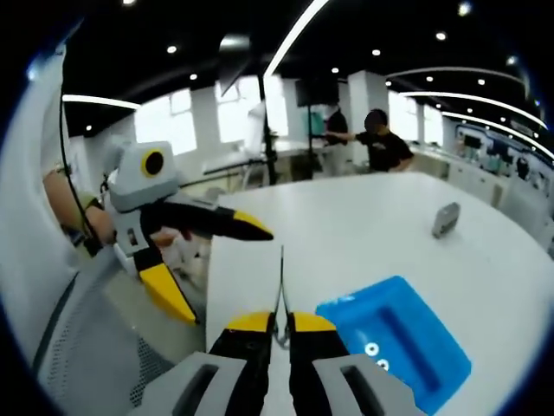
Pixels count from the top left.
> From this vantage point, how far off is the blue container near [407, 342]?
14.5 centimetres
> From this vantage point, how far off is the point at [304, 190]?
65.7 centimetres
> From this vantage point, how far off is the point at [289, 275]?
29.3 centimetres
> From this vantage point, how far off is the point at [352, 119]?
334.3 centimetres
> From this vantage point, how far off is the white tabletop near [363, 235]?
37.1 centimetres
